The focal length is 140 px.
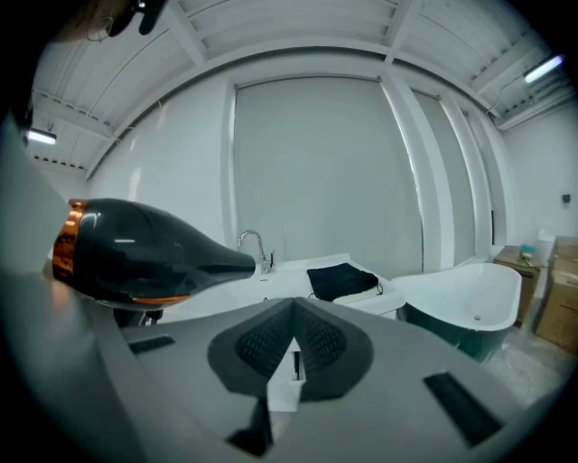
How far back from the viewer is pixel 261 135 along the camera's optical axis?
97.5 centimetres

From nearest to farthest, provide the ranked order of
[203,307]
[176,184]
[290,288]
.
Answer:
[203,307] < [290,288] < [176,184]

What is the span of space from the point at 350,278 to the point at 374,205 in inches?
28.64

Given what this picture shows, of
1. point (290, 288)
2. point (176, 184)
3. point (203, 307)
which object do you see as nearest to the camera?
point (203, 307)

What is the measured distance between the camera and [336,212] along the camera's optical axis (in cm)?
95.6

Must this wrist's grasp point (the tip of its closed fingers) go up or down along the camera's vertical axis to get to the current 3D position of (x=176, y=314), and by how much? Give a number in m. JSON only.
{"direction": "down", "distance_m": 0.241}

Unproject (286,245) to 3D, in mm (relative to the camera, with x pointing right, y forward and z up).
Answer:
(-33, 961, -112)

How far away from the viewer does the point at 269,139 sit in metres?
0.972

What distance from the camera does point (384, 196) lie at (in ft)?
3.105

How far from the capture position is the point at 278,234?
0.963m

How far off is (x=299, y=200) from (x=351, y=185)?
416mm

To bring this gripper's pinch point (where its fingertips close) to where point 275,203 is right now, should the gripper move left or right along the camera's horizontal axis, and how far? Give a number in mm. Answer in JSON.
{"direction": "left", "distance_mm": 111}

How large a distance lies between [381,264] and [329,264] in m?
0.517

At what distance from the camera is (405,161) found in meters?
0.937

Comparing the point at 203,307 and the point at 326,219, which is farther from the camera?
the point at 326,219

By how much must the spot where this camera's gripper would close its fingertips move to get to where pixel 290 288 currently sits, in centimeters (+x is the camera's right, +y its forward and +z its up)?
(0.2, 57.8, -25.9)

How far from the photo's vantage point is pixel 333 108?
0.955 metres

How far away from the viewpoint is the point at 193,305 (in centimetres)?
42.7

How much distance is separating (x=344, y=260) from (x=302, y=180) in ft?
2.052

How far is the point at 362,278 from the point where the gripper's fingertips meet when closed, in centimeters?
46.9

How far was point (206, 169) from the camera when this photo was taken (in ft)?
2.739

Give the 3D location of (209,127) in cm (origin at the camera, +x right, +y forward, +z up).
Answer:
(-65.1, 84.0, 82.2)

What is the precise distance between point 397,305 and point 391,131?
56.88 inches

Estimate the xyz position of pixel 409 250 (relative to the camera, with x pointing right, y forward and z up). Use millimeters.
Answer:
(1008, 941, -181)

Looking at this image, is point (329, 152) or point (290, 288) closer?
point (290, 288)

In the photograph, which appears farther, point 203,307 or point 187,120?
point 187,120

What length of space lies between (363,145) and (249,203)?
1.039 meters
